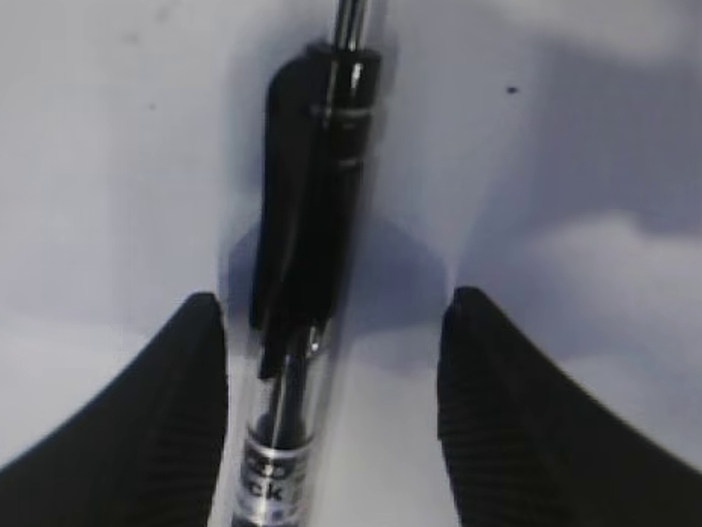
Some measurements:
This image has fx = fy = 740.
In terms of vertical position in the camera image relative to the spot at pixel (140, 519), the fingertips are further up.
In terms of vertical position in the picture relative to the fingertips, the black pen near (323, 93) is further up.
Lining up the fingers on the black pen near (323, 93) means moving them 0.000m to the left and 0.038m up.
